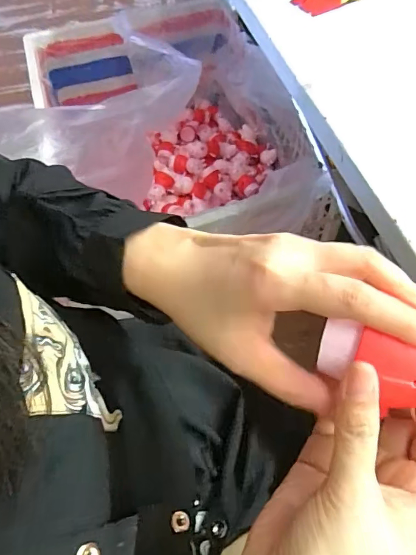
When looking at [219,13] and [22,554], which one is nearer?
[22,554]

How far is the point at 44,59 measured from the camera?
3.893 feet

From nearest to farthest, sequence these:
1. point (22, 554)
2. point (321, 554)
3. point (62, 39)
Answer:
1. point (321, 554)
2. point (22, 554)
3. point (62, 39)

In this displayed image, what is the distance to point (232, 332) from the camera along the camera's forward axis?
223 mm

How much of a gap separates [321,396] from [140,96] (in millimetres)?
824

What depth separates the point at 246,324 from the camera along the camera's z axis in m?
0.22

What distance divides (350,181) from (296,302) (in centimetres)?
22.9

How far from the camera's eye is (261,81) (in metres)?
1.04

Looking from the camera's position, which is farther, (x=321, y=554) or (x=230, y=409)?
(x=230, y=409)

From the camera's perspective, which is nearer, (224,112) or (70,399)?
(70,399)

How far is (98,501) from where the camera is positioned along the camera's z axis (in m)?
0.24

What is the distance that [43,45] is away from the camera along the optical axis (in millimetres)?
1106

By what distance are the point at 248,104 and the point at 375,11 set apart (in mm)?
688

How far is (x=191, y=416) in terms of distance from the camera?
1.273 feet

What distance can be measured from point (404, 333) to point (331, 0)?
0.53 meters

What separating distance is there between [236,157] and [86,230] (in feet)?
3.08

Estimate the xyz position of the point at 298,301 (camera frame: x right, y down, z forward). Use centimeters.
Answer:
(4.4, 1.0, 19.9)

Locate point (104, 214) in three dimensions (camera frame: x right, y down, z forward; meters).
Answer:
(-0.073, -0.048, 0.301)

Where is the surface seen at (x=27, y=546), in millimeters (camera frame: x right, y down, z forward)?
(-75, 111, 206)

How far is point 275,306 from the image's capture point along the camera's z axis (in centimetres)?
20.7

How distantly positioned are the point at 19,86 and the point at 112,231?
1.88m

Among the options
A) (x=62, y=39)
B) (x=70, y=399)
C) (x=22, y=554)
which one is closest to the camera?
(x=22, y=554)

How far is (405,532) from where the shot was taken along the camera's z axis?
0.19 metres
